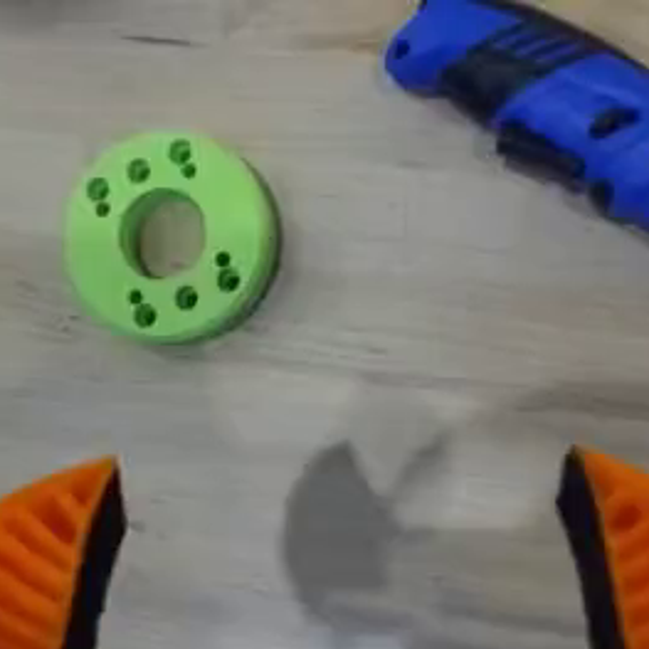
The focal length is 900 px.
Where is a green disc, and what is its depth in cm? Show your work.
Location: (164, 169)
Edge pixels: (67, 236), (277, 236)
Span in pixels = 277 - 67 = 210 px
Physical span ≈ 8.9 cm
Depth = focal length × physical span / span in pixels = 900 × 8.9 / 210 = 38.1 cm
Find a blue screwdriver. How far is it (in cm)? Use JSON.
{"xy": [623, 132], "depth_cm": 32.4}
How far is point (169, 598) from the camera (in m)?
0.391
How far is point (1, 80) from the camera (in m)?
0.408
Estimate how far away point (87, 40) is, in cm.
40.2
